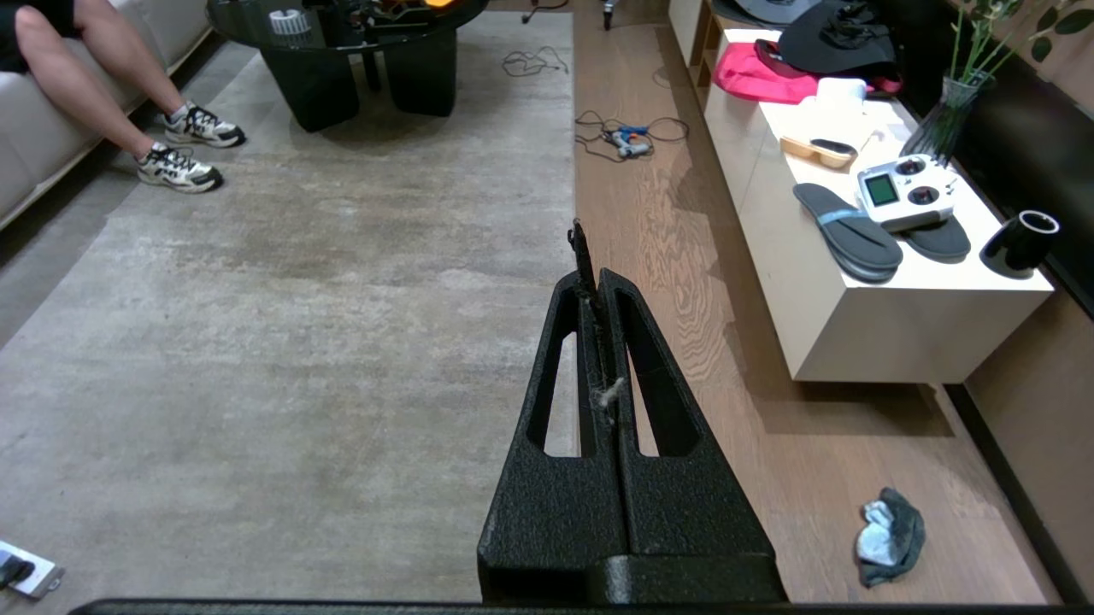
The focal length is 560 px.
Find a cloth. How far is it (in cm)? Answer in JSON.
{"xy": [891, 541], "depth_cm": 104.9}
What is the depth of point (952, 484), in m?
1.165
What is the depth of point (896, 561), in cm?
102.2
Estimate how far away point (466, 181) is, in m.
1.850
